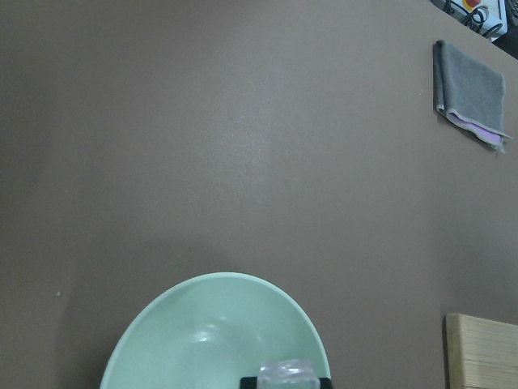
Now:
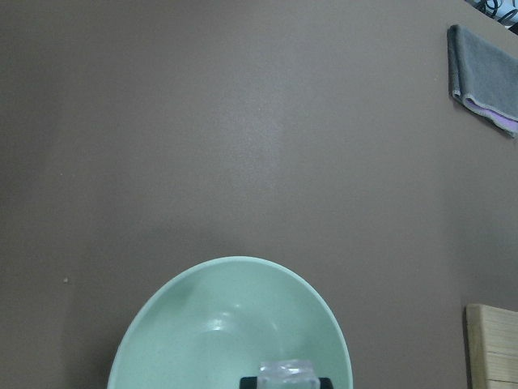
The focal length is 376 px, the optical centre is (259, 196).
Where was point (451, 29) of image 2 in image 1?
[436, 44]
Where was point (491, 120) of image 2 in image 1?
[474, 133]
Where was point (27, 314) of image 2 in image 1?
[21, 327]
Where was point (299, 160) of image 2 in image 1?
[285, 174]
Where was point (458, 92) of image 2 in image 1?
[442, 107]
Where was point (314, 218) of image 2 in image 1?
[300, 231]
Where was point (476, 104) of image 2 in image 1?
[459, 118]
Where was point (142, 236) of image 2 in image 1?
[133, 250]
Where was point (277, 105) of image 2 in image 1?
[265, 121]
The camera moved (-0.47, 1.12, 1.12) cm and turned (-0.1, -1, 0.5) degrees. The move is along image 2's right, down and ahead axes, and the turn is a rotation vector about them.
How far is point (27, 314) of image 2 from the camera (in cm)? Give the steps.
In image 1: (21, 327)
Lens distortion: small
Without the rotation = (21, 327) rotated by (0.1, 1, -0.5) degrees = (31, 327)
Shift in y = 327 - 314 = 13 px
Pixels from centre = 327 - 196 = 131 px
Depth = (focal length * move down - pixels from centre * move ahead) / shift = (376 * 1.12 - 131 * 1.12) / 13 = (421.12 - 146.72) / 13 = 274.4 / 13 = 21.1 cm
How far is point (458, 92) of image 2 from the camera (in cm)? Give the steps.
In image 1: (442, 107)
Lens distortion: small
Without the rotation = (442, 107) rotated by (0.1, 1, -0.5) degrees = (449, 104)
Shift in y = 104 - 92 = 12 px
Pixels from centre = 104 - 196 = -92 px
Depth = (focal length * move down - pixels from centre * move ahead) / shift = (376 * 1.12 - (-92) * 1.12) / 12 = (421.12 - (-103.04)) / 12 = 524.16 / 12 = 43.7 cm
